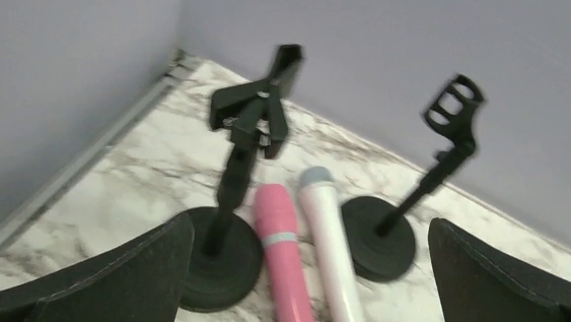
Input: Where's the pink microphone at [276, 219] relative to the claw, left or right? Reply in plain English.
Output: It's left for the pink microphone at [276, 219].
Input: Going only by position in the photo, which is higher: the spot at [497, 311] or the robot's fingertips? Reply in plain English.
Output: The robot's fingertips are higher in the photo.
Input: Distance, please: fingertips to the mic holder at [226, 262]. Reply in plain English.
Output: 10.3 inches in a straight line.
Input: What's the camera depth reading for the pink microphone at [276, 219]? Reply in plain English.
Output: About 16.1 inches from the camera.
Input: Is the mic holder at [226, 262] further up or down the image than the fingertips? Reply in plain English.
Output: The mic holder at [226, 262] is further down in the image.
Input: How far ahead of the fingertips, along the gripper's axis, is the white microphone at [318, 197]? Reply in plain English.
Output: 7.5 inches forward.
